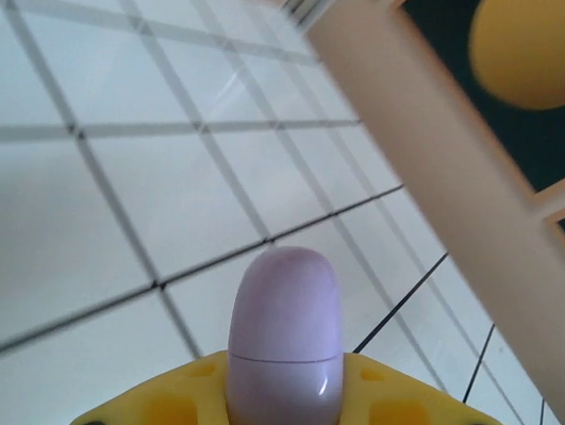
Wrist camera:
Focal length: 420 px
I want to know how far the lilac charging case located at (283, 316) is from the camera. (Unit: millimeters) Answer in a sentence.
The lilac charging case located at (283, 316) has a depth from the camera of 68 mm.
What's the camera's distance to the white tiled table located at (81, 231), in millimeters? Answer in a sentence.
The image puts the white tiled table located at (81, 231) at a depth of 208 mm.
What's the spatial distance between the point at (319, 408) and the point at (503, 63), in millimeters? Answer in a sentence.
The 3D distance between the point at (319, 408) and the point at (503, 63) comes to 572 mm.
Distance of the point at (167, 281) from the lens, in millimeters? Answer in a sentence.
Seen from the camera, the point at (167, 281) lies at a depth of 227 mm.
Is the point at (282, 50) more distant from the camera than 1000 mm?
nope
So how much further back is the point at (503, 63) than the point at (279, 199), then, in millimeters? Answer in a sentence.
The point at (503, 63) sits deeper in the scene than the point at (279, 199), by 184 mm.
